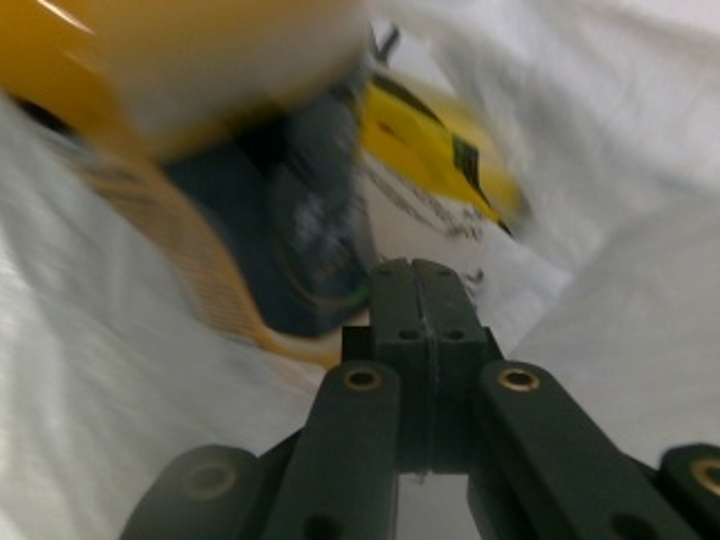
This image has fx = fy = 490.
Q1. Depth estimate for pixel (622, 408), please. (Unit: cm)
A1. 14.8 cm

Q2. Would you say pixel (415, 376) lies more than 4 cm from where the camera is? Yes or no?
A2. yes

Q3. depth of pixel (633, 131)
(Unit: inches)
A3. 7.9 in

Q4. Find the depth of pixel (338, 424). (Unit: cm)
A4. 6.2 cm

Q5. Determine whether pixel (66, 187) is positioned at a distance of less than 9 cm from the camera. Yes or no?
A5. no

